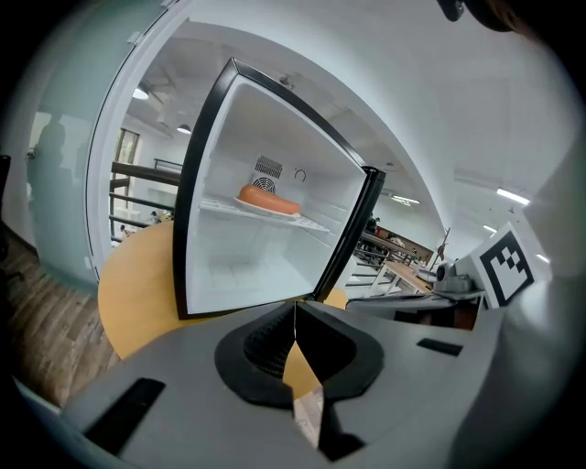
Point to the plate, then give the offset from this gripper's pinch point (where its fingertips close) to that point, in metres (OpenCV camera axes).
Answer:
[268, 212], offset (-0.062, -0.100, 0.181)

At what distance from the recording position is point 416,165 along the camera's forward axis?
145.8cm

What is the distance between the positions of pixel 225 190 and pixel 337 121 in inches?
132.92

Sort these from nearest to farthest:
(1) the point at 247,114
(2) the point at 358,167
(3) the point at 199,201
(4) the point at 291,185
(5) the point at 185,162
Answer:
(5) the point at 185,162
(3) the point at 199,201
(1) the point at 247,114
(2) the point at 358,167
(4) the point at 291,185

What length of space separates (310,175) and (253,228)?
0.962ft

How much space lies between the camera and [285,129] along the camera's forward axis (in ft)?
0.809

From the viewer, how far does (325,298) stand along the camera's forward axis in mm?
468

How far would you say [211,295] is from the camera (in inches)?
11.05

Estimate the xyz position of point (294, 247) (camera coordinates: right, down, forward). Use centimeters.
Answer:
(0.1, 5.7, 55.4)

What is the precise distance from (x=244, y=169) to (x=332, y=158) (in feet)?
0.809

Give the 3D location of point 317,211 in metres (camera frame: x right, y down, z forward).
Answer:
(0.082, -0.080, 0.480)

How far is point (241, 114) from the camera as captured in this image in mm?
208

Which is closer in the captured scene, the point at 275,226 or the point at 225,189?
the point at 225,189

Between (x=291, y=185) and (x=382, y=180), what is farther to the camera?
(x=291, y=185)

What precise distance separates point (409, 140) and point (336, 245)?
1.949 m

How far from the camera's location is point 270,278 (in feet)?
1.431

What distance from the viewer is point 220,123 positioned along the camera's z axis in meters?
0.141

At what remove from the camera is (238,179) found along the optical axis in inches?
14.62
